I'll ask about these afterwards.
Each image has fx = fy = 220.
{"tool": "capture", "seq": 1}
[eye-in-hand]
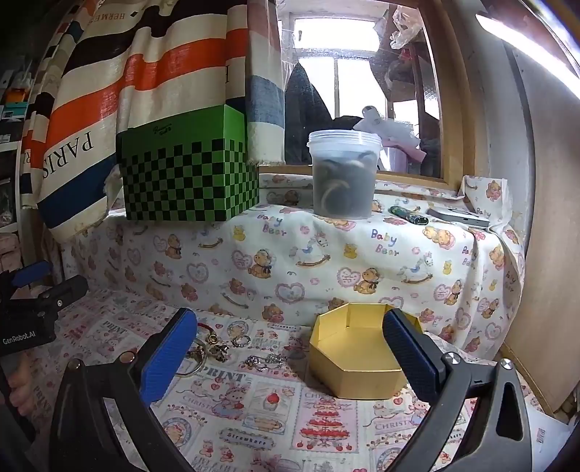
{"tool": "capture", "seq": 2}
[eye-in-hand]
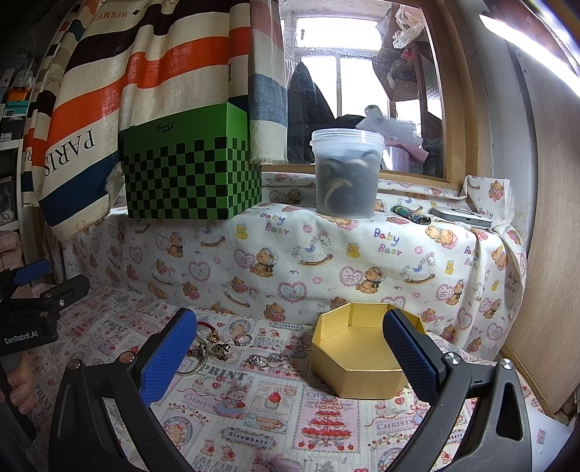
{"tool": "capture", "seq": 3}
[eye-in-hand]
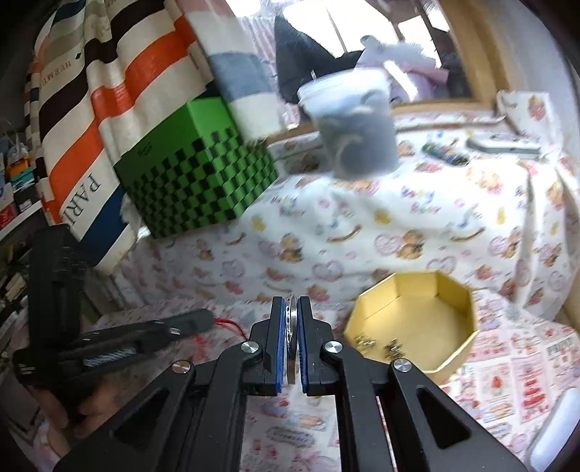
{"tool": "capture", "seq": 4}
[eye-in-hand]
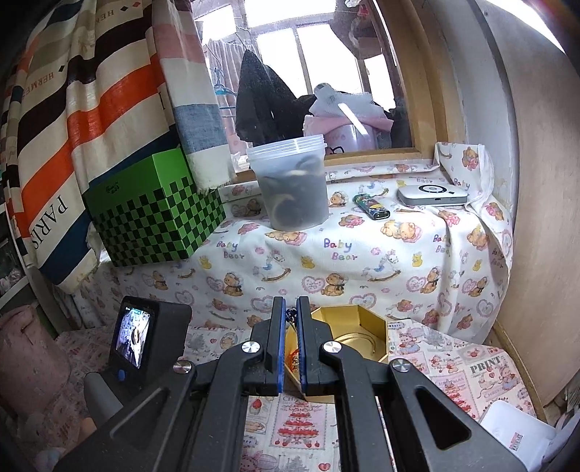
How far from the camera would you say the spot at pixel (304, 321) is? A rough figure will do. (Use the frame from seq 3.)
About 10 cm
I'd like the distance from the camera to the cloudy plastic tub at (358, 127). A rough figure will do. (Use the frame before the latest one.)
About 18 cm
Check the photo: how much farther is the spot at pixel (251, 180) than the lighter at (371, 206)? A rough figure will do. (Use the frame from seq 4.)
About 10 cm
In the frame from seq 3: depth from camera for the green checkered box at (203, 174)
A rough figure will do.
About 21 cm
